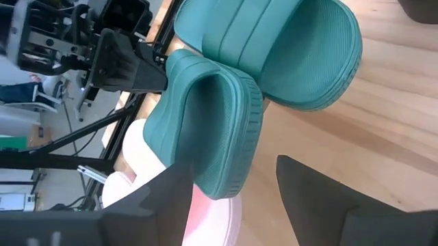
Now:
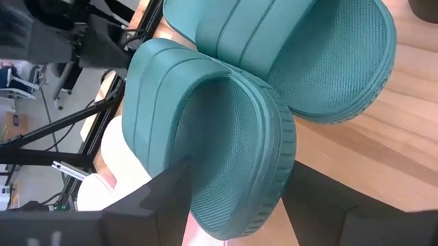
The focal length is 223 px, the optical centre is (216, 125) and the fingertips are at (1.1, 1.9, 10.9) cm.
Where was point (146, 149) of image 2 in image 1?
[160, 144]
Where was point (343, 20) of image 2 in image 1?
[321, 26]
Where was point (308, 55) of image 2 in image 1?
[296, 54]
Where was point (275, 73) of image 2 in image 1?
[269, 71]
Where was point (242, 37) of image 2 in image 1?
[240, 42]
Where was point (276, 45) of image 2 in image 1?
[267, 45]
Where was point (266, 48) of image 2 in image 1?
[258, 48]
